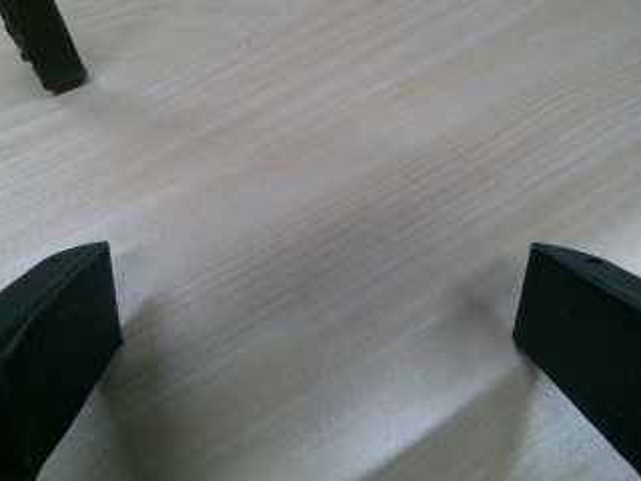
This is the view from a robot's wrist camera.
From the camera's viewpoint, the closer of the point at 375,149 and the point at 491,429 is the point at 491,429.
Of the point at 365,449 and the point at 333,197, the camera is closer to the point at 365,449.
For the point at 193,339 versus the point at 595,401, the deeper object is the point at 193,339.
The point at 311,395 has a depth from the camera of 10 cm.
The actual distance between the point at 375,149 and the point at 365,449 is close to 8 cm.
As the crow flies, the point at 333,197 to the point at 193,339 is 5 cm.
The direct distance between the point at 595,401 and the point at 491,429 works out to 3 cm.
